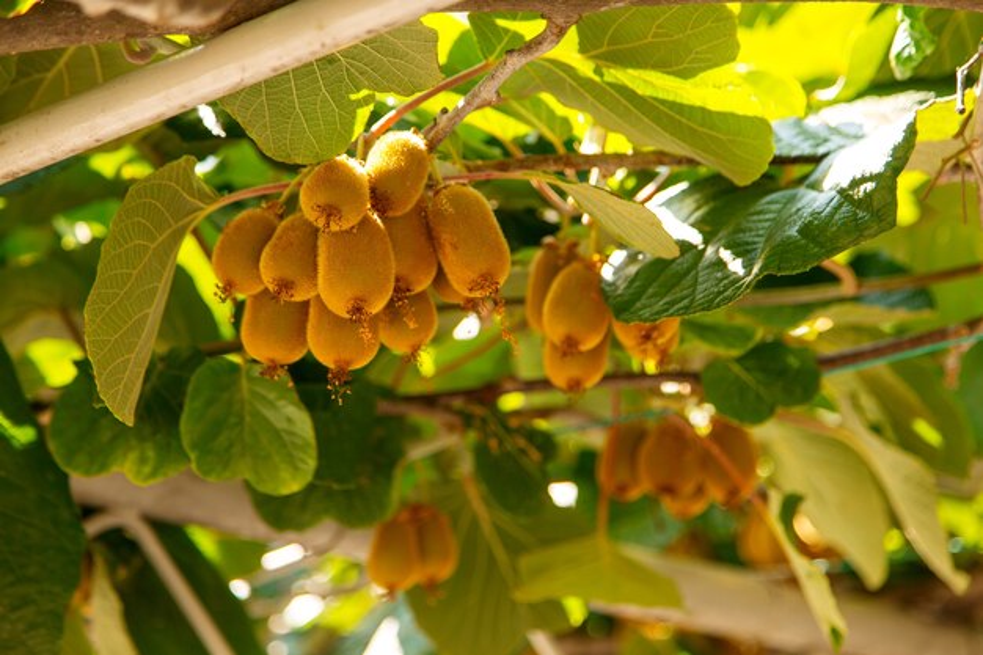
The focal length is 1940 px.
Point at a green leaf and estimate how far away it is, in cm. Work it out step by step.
Location: (760, 228)
Endpoints: (606, 297), (911, 146)
Apparent span = sqrt((911 - 606)^2 + (297 - 146)^2) = 340 px
Physical span ≈ 20.9 cm
Distance from the camera = focal length * physical span / apparent span = 1940 * 20.9 / 340 = 119.3 cm
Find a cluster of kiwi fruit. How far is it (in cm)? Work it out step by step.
Location: (360, 258)
Endpoints: (222, 296), (492, 211)
Apparent span = sqrt((492 - 222)^2 + (296 - 211)^2) = 283 px
Physical span ≈ 16.4 cm
Distance from the camera = focal length * physical span / apparent span = 1940 * 16.4 / 283 = 112.4 cm
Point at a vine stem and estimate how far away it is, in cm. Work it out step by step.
Location: (500, 77)
Endpoints: (427, 142), (572, 14)
Apparent span = sqrt((572 - 427)^2 + (142 - 14)^2) = 193 px
Physical span ≈ 10.9 cm
Distance from the camera = focal length * physical span / apparent span = 1940 * 10.9 / 193 = 109.6 cm
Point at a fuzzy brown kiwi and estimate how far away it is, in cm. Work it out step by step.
Location: (355, 270)
Endpoints: (354, 321), (366, 215)
Apparent span = sqrt((366 - 354)^2 + (321 - 215)^2) = 107 px
Physical span ≈ 5.9 cm
Distance from the camera = focal length * physical span / apparent span = 1940 * 5.9 / 107 = 107.0 cm
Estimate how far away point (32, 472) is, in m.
1.33
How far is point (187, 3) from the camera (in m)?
0.96
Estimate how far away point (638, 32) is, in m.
1.20
